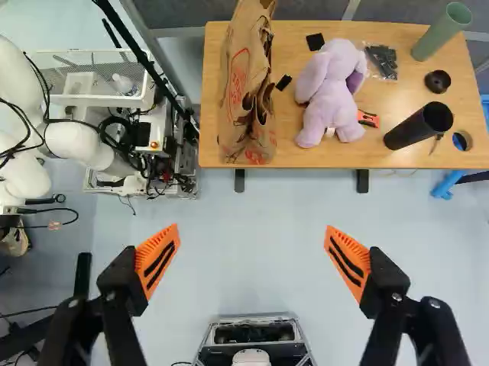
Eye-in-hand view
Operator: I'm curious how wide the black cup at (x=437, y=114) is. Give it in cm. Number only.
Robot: 7.4
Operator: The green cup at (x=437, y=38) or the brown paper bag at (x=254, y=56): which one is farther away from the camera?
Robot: green cup
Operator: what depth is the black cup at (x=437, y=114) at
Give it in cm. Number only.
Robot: 49.7
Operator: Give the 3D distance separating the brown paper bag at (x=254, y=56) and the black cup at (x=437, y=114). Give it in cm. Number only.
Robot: 53.9
